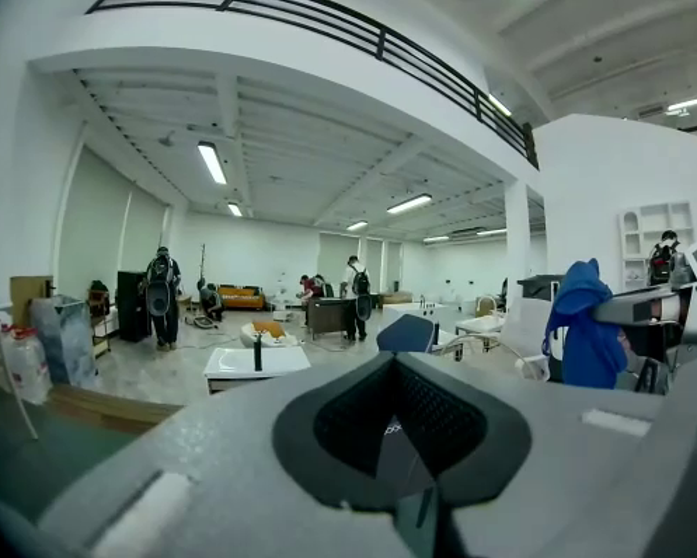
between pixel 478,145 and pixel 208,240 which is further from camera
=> Pixel 208,240.
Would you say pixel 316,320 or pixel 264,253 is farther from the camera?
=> Pixel 264,253.
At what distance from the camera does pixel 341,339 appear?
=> 4.03 m.
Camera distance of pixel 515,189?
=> 2.09 m.
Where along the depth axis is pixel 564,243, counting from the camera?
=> 2.17 m.
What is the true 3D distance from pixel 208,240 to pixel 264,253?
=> 1.48 m.
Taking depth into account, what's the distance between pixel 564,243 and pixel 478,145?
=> 2.18 m.
